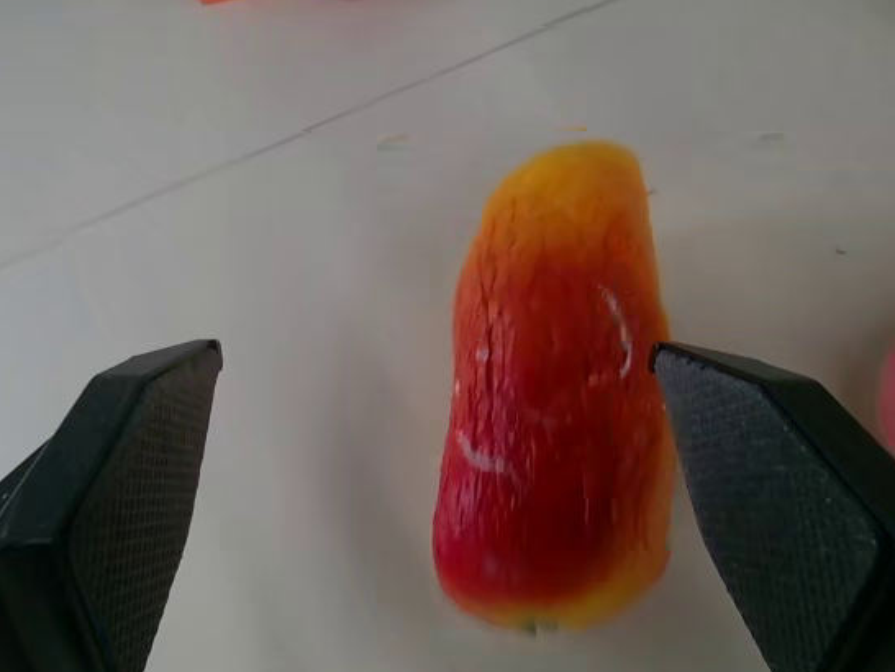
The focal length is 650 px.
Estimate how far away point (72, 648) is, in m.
0.063
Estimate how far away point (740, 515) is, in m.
0.078
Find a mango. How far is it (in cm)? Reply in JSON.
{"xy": [563, 399], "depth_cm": 12.0}
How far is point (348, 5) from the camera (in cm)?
28.8
